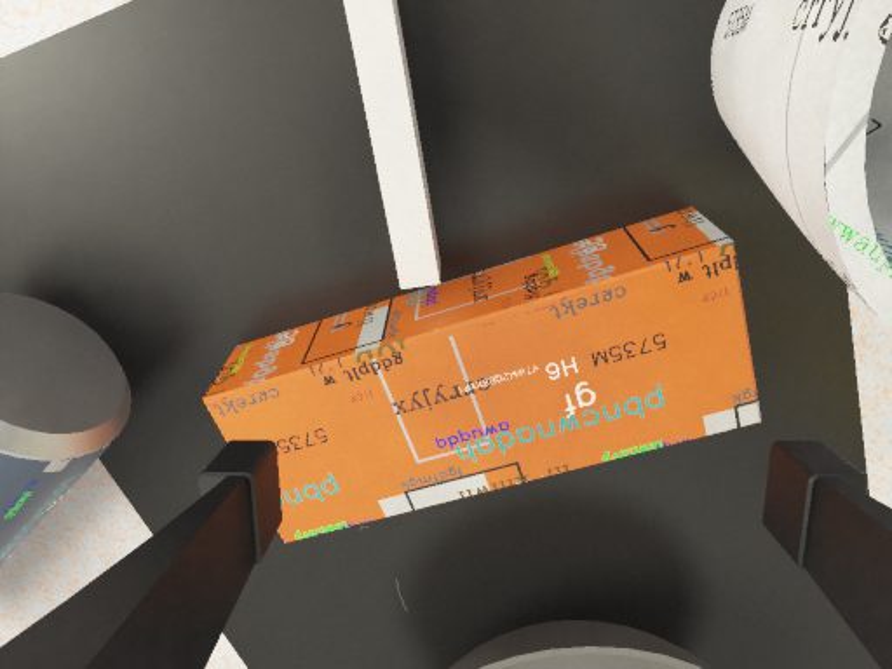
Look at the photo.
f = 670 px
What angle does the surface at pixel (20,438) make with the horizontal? Approx. 51 deg
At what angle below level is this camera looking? Approx. 64 deg
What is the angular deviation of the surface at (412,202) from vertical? Approx. 90 deg
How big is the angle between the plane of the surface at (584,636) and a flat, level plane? Approx. 62 deg
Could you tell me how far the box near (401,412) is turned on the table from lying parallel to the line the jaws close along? Approx. 17 deg
